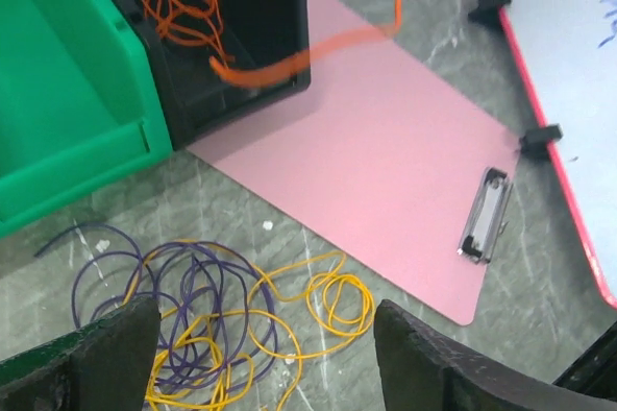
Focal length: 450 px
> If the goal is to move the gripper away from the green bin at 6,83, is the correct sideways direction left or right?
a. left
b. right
b
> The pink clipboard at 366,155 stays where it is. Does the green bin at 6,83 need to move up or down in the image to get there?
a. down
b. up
a
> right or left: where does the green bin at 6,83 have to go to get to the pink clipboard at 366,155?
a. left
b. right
b
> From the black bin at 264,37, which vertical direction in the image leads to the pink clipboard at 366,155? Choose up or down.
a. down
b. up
a
